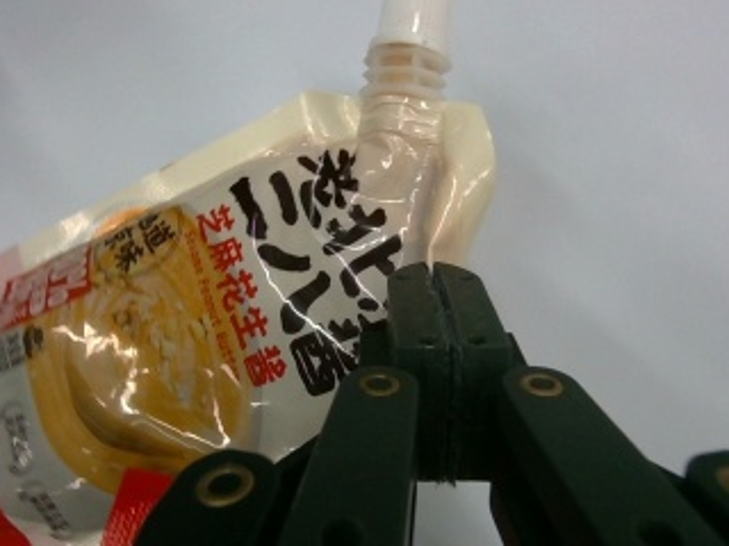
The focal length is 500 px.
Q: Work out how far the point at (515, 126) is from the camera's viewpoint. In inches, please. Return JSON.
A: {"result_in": 6.6}
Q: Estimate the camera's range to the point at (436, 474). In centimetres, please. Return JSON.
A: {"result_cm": 8.0}
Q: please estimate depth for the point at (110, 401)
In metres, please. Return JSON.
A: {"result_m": 0.116}
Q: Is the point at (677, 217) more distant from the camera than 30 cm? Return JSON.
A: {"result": false}
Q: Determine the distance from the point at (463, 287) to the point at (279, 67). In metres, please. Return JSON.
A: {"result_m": 0.129}
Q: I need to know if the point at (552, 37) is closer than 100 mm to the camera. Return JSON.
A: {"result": false}
